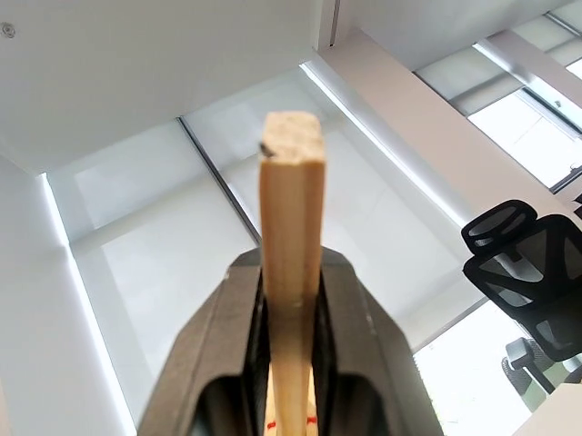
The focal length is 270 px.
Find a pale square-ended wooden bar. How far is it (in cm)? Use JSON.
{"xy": [292, 272], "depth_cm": 6.4}
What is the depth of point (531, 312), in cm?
120.0
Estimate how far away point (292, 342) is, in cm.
7.6
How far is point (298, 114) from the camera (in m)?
0.073
